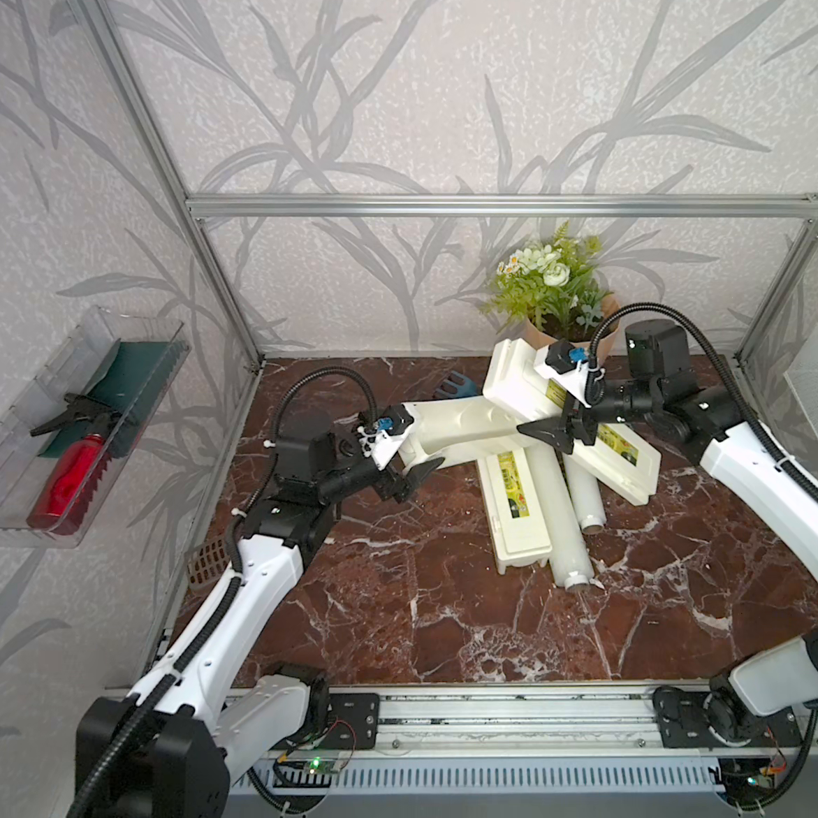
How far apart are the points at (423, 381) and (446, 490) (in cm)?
29.2
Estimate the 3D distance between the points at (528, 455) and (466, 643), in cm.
33.7
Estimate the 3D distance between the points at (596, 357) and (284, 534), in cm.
40.3
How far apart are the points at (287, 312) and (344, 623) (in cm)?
69.1
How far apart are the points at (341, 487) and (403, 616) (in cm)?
32.4
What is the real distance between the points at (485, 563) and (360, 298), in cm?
63.1
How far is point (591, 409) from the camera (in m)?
0.646
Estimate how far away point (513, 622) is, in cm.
84.5
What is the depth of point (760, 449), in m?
0.513
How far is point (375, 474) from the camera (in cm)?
68.2
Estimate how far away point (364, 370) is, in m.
1.212
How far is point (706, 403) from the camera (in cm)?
55.5
